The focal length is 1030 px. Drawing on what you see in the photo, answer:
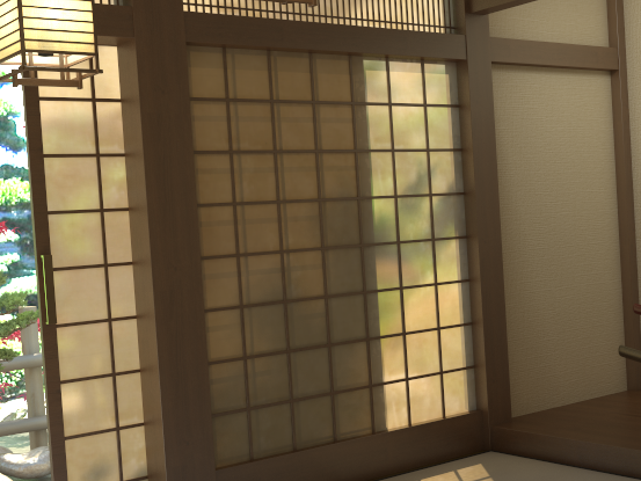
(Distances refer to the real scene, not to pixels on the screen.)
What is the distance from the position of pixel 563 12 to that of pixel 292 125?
7.27ft

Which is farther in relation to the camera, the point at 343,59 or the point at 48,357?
the point at 343,59

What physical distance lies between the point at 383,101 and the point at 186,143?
50.7 inches

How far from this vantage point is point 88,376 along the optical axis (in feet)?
15.2

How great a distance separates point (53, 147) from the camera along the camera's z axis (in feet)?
15.0

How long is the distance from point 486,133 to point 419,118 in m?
0.44

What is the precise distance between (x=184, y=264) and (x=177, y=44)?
100 cm

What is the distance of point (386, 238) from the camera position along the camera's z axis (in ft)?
18.2

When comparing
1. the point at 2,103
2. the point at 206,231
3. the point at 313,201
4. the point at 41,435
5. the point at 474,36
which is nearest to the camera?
the point at 206,231

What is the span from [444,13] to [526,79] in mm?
726

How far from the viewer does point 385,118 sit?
5555 mm

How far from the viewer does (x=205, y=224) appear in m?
4.89

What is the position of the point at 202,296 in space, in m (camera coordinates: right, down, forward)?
(-0.55, 0.26, 4.76)

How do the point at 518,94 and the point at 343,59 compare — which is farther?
the point at 518,94

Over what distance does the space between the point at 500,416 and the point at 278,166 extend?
2004 mm

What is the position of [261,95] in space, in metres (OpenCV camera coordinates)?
(-0.29, -0.71, 5.09)

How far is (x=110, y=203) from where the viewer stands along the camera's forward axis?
4.73 metres

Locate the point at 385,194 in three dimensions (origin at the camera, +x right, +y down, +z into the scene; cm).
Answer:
(35, -25, 554)

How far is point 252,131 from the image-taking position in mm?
5055

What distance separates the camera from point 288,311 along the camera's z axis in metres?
5.15

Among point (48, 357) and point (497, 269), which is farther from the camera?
point (497, 269)

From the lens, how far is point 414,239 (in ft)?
18.6

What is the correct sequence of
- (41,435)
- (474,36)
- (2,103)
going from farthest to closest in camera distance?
(2,103) > (41,435) > (474,36)
